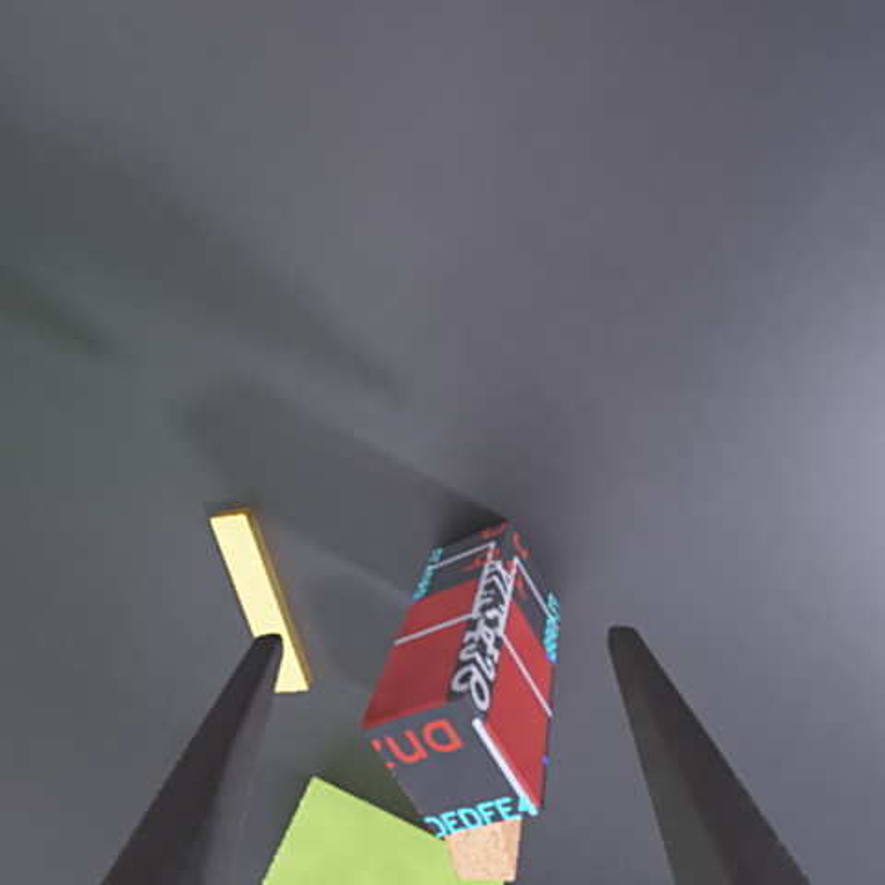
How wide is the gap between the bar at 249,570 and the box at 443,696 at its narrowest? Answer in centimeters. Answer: about 6 centimeters
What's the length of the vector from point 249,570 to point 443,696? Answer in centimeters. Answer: about 11 centimeters
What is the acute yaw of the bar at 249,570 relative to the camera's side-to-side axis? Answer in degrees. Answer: about 76 deg
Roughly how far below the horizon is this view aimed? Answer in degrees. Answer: about 66 deg
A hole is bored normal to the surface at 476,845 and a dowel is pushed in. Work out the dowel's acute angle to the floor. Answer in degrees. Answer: about 90 deg
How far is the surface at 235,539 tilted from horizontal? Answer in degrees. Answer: about 0 deg
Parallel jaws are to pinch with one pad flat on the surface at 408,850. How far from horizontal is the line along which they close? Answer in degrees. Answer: about 0 deg
